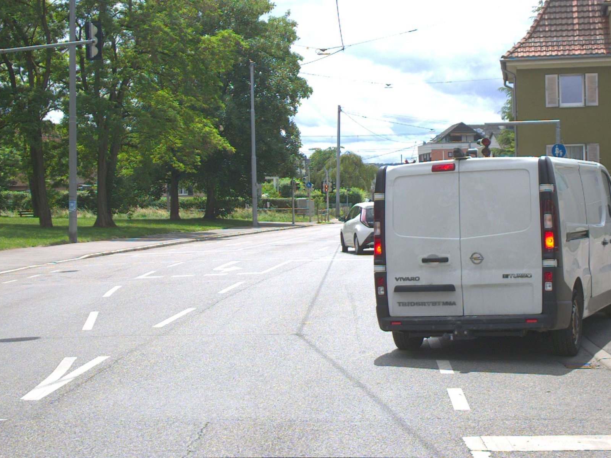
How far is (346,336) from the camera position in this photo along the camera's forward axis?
14754 millimetres

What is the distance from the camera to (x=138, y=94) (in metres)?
67.4

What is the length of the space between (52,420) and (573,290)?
5.09m

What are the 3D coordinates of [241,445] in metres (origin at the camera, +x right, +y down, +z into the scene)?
(-0.42, 1.40, 8.50)

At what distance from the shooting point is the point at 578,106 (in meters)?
51.4

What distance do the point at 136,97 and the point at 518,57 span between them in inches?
871

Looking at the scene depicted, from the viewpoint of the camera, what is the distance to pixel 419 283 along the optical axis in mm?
12354

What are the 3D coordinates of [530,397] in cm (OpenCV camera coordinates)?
(175, 130, 1020)

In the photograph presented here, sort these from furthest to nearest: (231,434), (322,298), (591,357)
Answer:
(322,298), (591,357), (231,434)

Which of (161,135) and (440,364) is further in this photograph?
(161,135)

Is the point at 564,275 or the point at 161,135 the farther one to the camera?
the point at 161,135

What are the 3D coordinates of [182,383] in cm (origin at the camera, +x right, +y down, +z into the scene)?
(-104, 129, 1101)

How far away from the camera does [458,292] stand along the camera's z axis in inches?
478

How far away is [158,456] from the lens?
8099 mm

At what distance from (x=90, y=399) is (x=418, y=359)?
12.4 ft

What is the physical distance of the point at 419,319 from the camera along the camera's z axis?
1236cm

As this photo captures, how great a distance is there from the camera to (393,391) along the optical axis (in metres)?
10.5

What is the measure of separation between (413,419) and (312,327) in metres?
6.75

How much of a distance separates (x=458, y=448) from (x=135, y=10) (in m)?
61.9

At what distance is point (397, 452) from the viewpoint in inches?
327

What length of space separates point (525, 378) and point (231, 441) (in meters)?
3.61

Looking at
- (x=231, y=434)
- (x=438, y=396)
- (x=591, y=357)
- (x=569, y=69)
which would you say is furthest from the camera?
(x=569, y=69)
